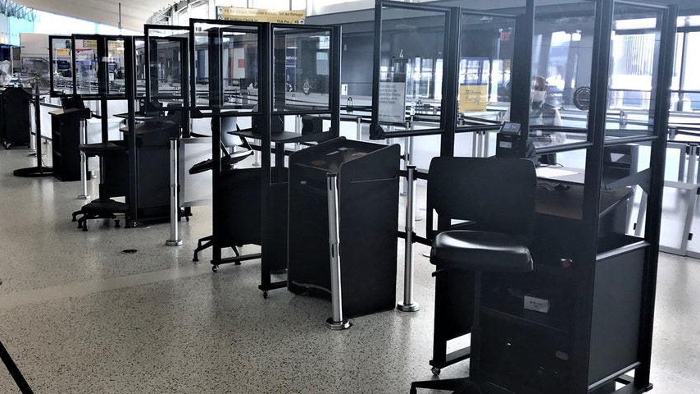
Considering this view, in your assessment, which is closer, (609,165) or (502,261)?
(502,261)

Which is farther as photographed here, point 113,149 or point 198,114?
point 113,149

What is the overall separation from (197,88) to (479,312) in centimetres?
336

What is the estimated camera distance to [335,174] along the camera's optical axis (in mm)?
3647

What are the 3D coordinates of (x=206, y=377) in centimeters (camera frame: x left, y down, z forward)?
(67, 85, 314)

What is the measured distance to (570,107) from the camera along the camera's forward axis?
2.84 meters

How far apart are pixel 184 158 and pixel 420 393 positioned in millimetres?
3668

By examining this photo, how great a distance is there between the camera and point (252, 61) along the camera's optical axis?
16.4 ft

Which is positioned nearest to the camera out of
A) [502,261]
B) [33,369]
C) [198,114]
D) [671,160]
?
[502,261]

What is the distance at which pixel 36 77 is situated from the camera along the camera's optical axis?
10662 mm

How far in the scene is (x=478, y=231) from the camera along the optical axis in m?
2.92

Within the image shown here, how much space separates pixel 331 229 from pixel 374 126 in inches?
26.5

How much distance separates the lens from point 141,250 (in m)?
5.47

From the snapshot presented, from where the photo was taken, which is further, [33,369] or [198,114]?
[198,114]

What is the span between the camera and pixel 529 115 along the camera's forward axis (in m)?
2.65

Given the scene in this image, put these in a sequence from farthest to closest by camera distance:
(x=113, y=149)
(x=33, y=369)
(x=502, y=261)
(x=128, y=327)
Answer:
(x=113, y=149) → (x=128, y=327) → (x=33, y=369) → (x=502, y=261)

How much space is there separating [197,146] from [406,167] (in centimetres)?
266

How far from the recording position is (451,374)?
3.24 metres

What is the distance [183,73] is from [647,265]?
4.91 metres

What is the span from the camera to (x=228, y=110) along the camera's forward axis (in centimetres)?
491

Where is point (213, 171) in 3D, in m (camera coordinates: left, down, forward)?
(1.00, -0.18, 4.85)

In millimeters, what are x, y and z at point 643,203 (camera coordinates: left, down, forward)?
(-2645, 55, 6016)

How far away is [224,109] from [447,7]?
6.34 feet
